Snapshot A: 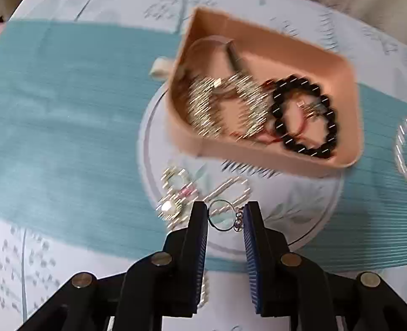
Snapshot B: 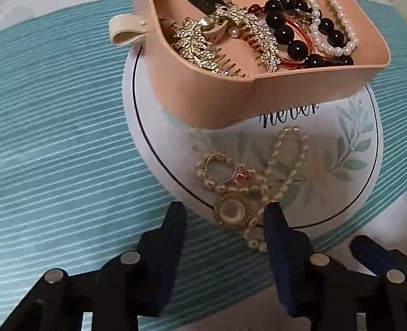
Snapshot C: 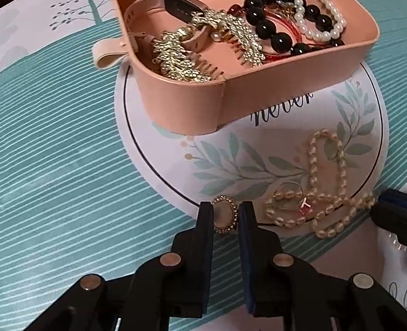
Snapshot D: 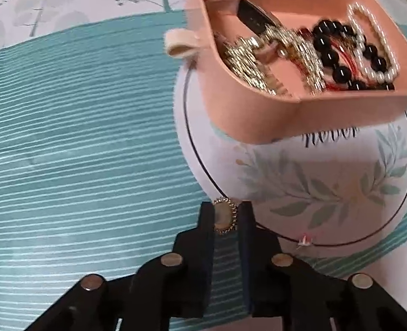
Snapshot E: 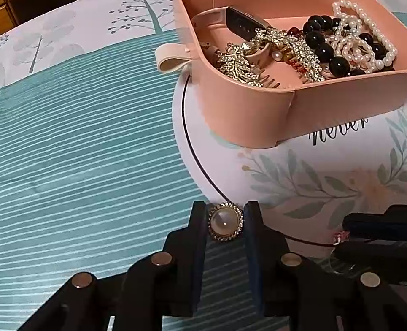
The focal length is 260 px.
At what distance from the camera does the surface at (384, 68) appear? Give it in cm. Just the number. 16.0
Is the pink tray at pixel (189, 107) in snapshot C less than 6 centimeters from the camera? nope
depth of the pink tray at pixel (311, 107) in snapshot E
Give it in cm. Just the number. 12.4
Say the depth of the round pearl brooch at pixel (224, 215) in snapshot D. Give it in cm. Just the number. 13.5
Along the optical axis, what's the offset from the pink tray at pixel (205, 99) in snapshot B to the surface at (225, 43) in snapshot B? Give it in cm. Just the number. 4.9
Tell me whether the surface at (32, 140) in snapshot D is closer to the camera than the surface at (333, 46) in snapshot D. yep
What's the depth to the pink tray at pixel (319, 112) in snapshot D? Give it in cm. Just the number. 13.0
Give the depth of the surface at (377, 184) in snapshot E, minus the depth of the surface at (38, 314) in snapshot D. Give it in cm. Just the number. 2.4
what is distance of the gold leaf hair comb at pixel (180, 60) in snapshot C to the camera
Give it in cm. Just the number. 14.4
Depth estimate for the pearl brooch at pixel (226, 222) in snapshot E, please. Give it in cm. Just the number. 12.8
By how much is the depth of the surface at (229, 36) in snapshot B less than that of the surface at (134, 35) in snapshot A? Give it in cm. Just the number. 7.9
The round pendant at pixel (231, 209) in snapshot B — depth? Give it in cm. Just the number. 13.7
